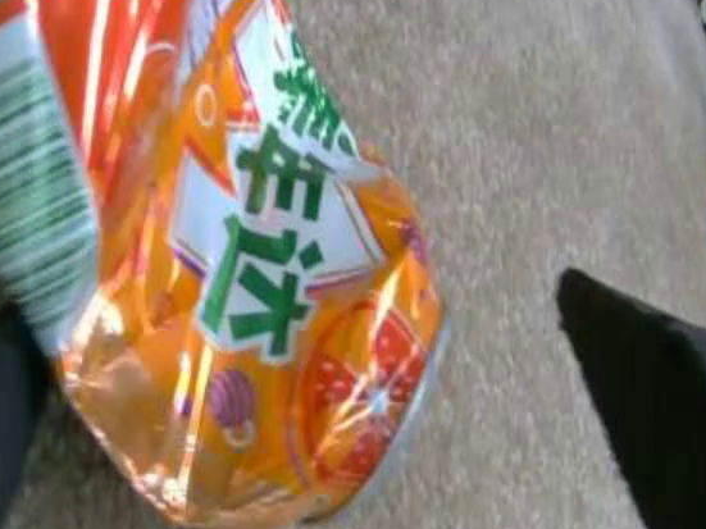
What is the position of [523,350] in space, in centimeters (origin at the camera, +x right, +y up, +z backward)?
(7.2, -2.8, -27.7)

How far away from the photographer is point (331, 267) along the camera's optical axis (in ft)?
0.41

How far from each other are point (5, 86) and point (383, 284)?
73mm

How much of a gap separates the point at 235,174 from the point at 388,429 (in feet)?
0.16

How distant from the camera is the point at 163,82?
102 mm

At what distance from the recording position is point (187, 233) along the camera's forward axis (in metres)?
0.11

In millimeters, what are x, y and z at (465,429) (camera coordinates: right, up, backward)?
(39, -45, -229)

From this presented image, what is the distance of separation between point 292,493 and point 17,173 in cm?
6.3

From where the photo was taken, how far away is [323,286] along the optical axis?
0.404ft

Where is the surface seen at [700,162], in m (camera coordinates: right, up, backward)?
(0.341, 0.075, -0.669)

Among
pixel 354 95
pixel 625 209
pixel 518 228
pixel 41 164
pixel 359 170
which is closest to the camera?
pixel 41 164

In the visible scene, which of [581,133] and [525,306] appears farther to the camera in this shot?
[581,133]

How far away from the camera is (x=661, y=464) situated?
10.2cm

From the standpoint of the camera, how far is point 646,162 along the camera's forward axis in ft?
1.67

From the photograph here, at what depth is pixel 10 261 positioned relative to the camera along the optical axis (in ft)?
0.30

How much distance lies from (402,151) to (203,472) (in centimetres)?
15.0

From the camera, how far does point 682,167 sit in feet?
1.96

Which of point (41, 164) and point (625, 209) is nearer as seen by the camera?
point (41, 164)

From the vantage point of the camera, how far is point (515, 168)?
312mm

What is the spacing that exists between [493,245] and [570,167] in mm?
121

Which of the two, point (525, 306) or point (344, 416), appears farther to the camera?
point (525, 306)

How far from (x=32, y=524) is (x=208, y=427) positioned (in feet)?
0.12

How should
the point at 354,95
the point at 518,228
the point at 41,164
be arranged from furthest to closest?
the point at 518,228, the point at 354,95, the point at 41,164
